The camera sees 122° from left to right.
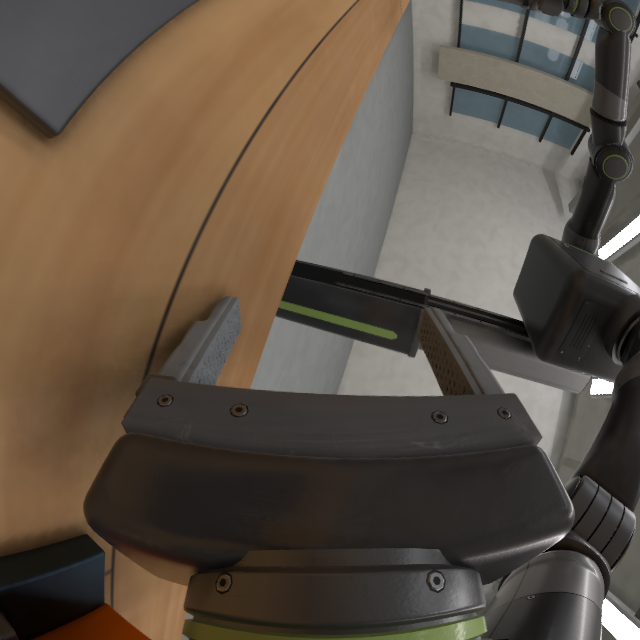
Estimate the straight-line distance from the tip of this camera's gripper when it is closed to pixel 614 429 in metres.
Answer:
0.322

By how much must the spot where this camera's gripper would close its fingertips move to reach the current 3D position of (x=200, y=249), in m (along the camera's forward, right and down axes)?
(-0.034, -0.062, -0.032)

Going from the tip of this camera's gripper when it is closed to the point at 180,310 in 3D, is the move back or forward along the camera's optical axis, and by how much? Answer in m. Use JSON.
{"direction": "back", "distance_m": 0.036}

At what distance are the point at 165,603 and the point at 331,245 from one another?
2.980 metres

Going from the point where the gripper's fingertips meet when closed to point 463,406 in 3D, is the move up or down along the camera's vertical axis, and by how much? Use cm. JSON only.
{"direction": "down", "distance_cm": 2.5}

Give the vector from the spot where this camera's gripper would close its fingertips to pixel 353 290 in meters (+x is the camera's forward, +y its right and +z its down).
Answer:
(0.473, 0.065, -0.062)

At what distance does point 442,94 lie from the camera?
18.102 ft

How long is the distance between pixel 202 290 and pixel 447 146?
9.025 metres

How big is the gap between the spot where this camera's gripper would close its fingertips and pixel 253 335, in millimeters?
68

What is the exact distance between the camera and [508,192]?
20.370 feet

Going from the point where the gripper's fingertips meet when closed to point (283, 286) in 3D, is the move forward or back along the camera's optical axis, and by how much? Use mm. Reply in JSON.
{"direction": "forward", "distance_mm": 68}

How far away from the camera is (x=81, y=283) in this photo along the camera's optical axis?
0.247ft

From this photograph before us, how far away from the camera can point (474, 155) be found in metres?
6.644

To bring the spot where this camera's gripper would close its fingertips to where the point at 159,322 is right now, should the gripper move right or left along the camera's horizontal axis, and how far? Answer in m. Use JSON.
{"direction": "left", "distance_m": 0.075}

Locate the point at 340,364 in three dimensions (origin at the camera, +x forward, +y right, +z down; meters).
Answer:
(5.385, 0.371, 0.805)

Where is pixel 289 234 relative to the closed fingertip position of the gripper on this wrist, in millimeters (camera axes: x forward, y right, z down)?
(51, -29, -62)

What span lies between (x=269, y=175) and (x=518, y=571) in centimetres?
28.3

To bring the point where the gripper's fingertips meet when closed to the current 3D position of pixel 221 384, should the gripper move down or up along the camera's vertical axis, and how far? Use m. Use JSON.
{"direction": "down", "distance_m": 0.042}

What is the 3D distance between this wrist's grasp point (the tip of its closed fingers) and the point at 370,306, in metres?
0.452

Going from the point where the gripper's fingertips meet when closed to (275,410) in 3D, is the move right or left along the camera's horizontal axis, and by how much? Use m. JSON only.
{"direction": "left", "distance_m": 0.017}
